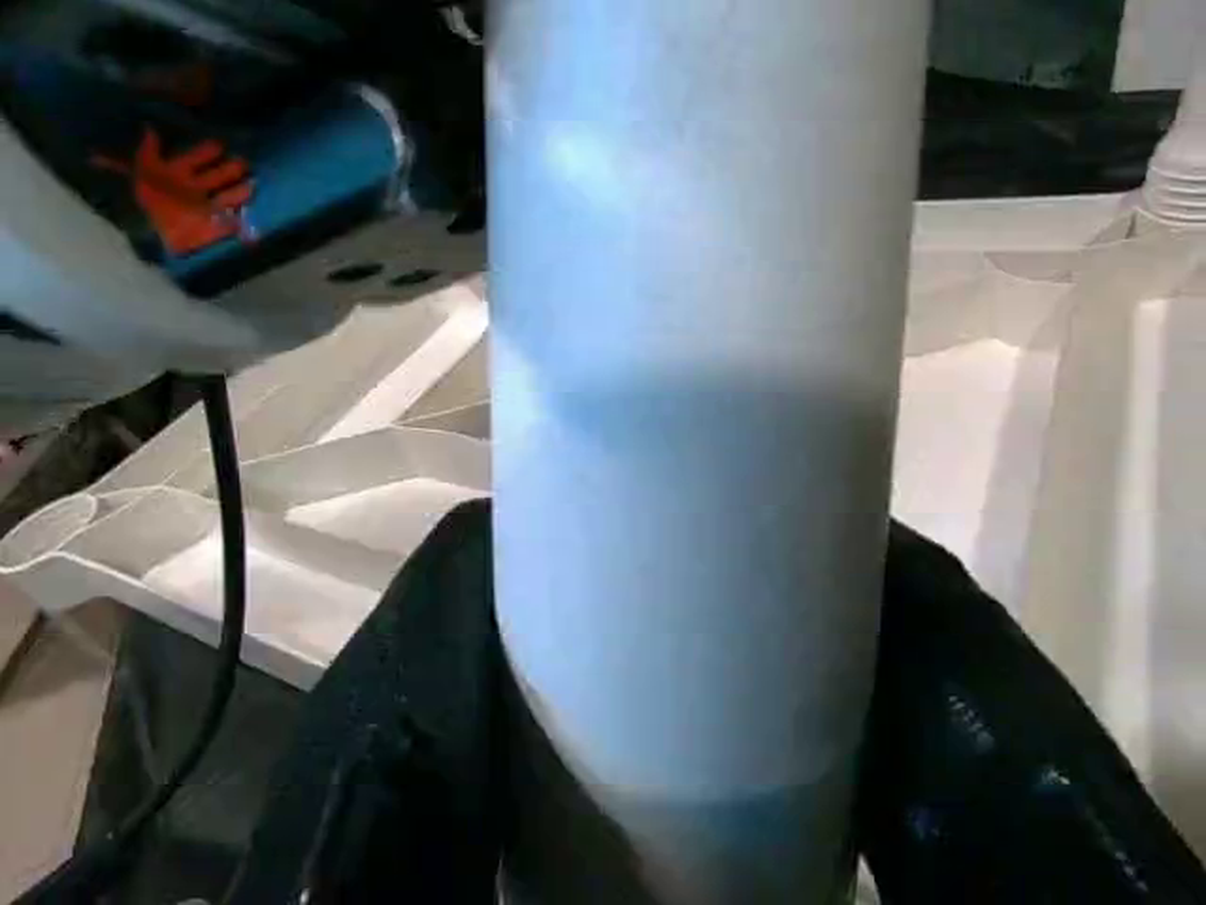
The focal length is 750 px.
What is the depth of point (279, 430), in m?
0.37
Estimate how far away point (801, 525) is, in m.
0.07
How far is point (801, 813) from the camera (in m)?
0.07
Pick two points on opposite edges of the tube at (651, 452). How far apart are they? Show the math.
Real span ≈ 3.8 cm
Opposite edges: (496, 452), (890, 452)
Apparent span = 890 − 496 = 394 px
